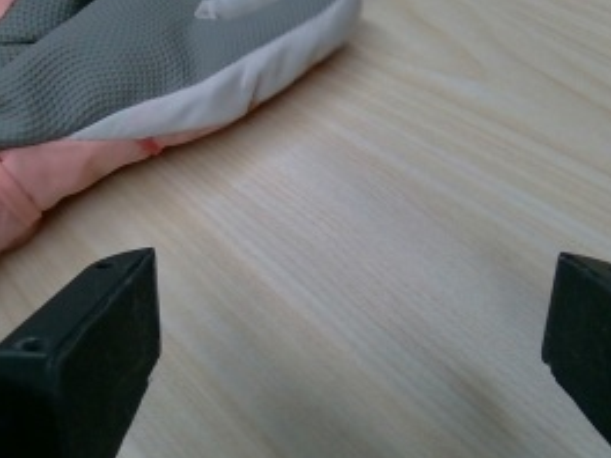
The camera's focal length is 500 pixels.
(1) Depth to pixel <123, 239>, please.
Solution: 15 cm
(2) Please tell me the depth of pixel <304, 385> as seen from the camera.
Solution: 13 cm
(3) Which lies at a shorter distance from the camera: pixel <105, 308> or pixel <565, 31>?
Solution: Pixel <105, 308>
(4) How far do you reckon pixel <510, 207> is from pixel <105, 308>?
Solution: 12 cm
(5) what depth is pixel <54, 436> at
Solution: 6 cm
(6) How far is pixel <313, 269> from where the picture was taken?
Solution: 14 cm
